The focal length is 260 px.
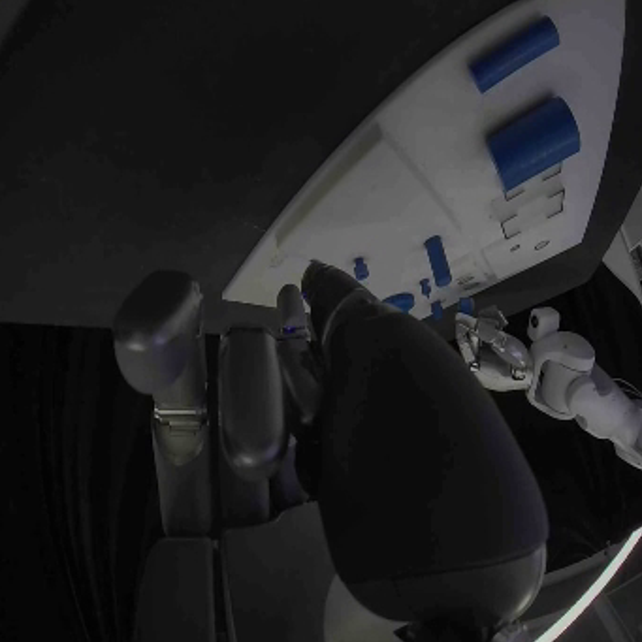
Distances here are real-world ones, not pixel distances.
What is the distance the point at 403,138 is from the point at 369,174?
0.029 metres

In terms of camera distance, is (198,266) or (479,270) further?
(479,270)

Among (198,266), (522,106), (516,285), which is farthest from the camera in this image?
(516,285)

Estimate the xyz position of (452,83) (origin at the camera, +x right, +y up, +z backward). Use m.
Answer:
(0.069, 0.108, -0.106)

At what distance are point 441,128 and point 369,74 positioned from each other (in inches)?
2.19

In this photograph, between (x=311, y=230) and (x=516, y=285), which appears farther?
(x=516, y=285)

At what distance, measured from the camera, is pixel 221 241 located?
21.0 cm

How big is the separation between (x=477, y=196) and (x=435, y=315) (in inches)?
9.80

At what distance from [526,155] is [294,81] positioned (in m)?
0.143

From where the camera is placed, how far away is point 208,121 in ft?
0.397

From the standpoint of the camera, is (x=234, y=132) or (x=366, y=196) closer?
(x=234, y=132)

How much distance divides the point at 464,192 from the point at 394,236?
0.070 meters

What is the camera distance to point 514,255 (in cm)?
27.8

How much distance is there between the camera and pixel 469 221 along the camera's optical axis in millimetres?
222

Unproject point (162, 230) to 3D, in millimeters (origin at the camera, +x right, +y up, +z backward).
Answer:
(-128, 60, -181)

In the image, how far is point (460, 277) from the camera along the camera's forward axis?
0.321m

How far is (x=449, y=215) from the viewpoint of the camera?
7.68 inches

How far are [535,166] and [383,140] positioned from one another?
10.3 cm

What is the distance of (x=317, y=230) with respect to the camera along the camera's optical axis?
0.615 ft

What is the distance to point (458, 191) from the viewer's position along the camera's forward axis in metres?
0.184

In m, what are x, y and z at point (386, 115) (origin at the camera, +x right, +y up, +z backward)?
(0.035, 0.096, -0.126)

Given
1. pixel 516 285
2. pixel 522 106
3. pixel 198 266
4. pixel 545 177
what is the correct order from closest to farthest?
pixel 522 106 → pixel 545 177 → pixel 198 266 → pixel 516 285

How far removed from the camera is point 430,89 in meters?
0.111
